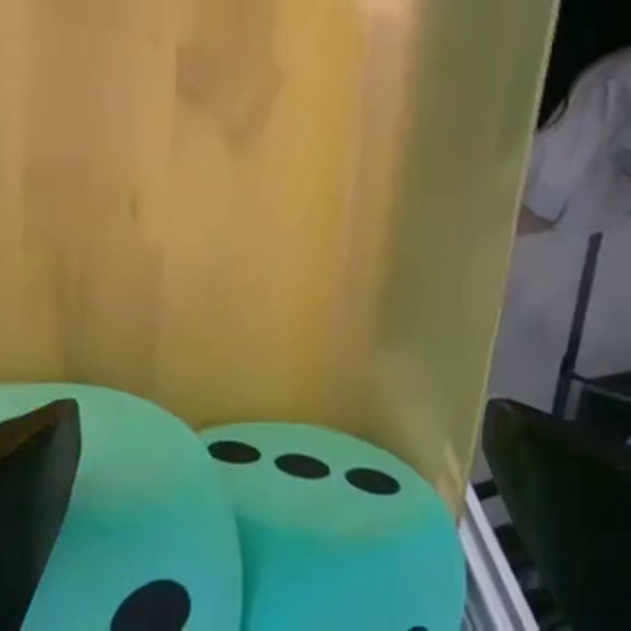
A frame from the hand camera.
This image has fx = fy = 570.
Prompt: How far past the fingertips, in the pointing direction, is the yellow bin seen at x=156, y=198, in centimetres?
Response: ~8.5 centimetres

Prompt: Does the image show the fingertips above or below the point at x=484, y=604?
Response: Above

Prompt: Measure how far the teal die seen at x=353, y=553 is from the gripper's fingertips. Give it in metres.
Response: ~0.058 metres

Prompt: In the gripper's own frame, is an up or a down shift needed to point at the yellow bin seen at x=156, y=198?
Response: Up

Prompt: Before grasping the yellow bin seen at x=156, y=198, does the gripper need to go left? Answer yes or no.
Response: Yes

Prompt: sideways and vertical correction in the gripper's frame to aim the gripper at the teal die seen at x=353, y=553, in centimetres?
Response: 2.0 centimetres to the right, then 5.0 centimetres down

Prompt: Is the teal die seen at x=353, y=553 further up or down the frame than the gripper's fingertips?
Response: Down

